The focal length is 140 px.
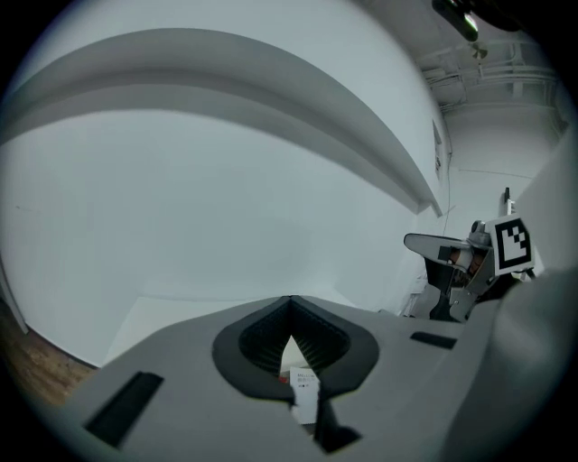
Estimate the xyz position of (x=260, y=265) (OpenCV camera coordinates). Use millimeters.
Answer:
(-97, 119, 445)

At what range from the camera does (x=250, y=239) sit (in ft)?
1.35

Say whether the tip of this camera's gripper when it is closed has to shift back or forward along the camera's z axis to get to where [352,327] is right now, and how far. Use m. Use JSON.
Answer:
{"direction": "back", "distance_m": 0.055}

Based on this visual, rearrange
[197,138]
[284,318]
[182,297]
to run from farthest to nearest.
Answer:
[182,297], [197,138], [284,318]

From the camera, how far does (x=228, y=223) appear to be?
37.4 cm

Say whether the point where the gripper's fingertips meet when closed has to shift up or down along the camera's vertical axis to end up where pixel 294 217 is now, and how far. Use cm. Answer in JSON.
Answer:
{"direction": "up", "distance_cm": 9.7}

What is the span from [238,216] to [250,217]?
0.04 metres

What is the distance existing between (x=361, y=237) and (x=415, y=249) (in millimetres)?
532

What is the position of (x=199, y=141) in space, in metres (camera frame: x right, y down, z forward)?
(-0.244, -0.243, 0.290)

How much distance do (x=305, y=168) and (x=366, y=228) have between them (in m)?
0.46

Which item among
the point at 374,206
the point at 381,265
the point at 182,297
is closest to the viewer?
the point at 182,297

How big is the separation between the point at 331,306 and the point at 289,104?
0.56m

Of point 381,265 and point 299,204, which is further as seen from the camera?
point 381,265

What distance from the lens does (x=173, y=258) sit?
1.056 ft

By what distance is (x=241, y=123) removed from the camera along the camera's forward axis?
325 mm

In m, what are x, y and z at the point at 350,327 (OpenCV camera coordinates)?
(0.030, 0.048, 0.056)

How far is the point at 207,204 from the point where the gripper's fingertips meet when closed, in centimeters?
35.0

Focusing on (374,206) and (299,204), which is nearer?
(299,204)

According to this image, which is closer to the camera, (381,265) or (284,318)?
(284,318)

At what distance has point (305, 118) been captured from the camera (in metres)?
0.40

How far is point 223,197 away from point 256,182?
10.3 cm

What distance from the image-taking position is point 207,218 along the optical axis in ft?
1.14

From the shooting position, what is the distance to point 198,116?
269mm

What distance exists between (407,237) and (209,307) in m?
0.53

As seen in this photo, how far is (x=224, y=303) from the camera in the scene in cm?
39.8

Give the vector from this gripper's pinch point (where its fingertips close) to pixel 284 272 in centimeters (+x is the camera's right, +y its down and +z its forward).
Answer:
(-2.4, 10.5, 38.3)

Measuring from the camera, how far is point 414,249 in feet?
0.53
